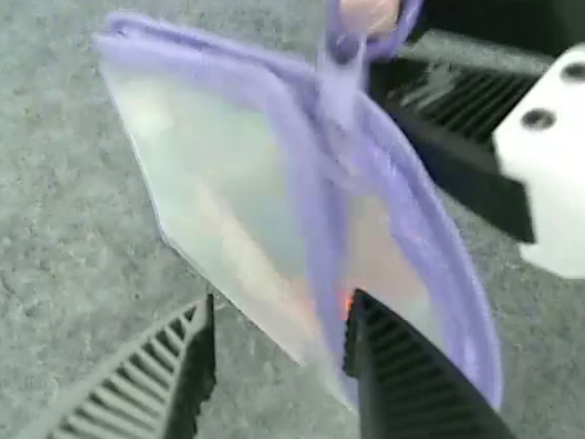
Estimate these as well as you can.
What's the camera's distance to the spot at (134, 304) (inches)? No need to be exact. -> The depth is 13 in.
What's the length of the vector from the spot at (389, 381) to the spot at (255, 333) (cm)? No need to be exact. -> Roughly 23 cm.
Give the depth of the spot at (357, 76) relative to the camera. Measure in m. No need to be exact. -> The camera is 0.13 m from the spot at (357, 76).
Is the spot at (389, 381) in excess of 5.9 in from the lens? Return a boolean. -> false
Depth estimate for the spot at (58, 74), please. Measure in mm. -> About 354 mm from the camera.
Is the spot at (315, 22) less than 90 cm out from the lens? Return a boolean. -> true
